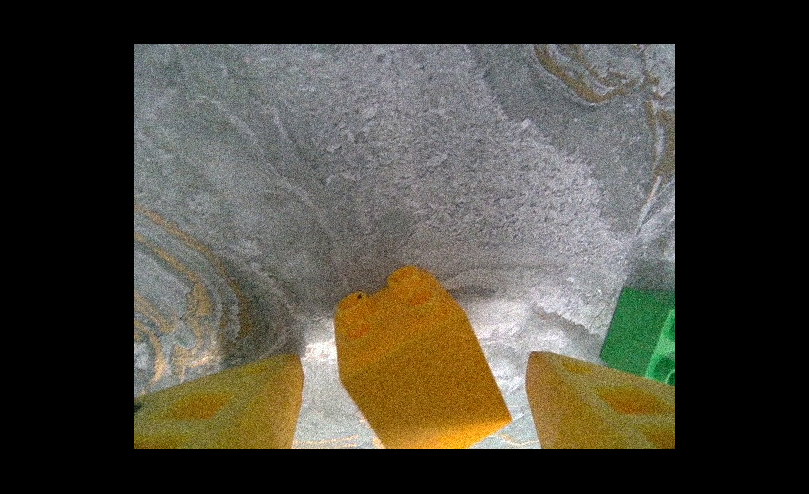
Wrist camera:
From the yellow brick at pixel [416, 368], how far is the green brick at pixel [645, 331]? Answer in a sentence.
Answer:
The green brick at pixel [645, 331] lies at a distance from the yellow brick at pixel [416, 368] of about 9.5 centimetres.
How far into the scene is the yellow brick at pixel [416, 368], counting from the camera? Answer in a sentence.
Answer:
The yellow brick at pixel [416, 368] is at a depth of 7.2 centimetres.
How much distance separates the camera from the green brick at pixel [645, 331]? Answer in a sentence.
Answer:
The distance from the camera to the green brick at pixel [645, 331] is 11.8 centimetres.
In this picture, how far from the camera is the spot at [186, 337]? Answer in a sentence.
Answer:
The estimated depth of the spot at [186, 337] from the camera is 9.1 centimetres.
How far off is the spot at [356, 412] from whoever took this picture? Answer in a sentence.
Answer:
The camera sees the spot at [356, 412] at a depth of 11.2 centimetres.
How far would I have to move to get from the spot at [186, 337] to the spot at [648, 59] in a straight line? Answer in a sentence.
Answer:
The spot at [186, 337] and the spot at [648, 59] sit about 16.2 centimetres from each other.
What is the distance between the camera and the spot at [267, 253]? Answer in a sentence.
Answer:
The distance between the lens and the spot at [267, 253] is 9.1 centimetres.
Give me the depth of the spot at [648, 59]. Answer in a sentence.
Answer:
The range from the camera to the spot at [648, 59] is 10.4 centimetres.
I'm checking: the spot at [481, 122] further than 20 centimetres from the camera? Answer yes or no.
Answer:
No.
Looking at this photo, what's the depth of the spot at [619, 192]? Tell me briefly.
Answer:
The spot at [619, 192] sits 11.5 centimetres from the camera.
